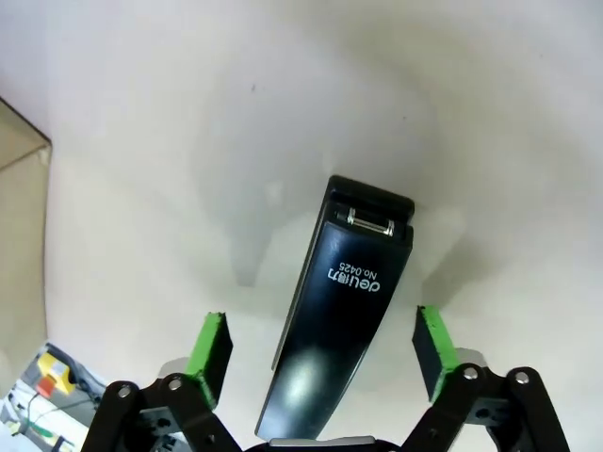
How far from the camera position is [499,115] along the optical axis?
3.86 inches

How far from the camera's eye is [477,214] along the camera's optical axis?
11.8 cm

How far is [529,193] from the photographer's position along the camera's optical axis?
0.11 m

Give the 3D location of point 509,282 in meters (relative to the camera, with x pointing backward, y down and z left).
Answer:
(-0.130, 0.021, -0.091)

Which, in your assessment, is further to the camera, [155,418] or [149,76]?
[149,76]

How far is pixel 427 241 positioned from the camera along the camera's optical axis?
12.8cm

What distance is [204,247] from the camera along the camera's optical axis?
0.15 m

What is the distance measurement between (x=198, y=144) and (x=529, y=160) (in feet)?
0.41

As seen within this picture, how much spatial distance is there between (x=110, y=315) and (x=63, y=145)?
0.12 m

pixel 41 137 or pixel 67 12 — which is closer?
pixel 67 12

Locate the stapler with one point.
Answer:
[339,311]

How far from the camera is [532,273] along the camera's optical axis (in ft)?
0.41

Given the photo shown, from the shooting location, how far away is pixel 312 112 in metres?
0.11

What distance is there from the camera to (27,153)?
12.4cm

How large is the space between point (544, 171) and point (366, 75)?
75 mm

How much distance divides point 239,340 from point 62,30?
0.18 metres

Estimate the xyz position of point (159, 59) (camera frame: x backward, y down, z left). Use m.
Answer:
(-0.110, -0.065, 0.053)

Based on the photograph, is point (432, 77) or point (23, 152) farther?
point (23, 152)
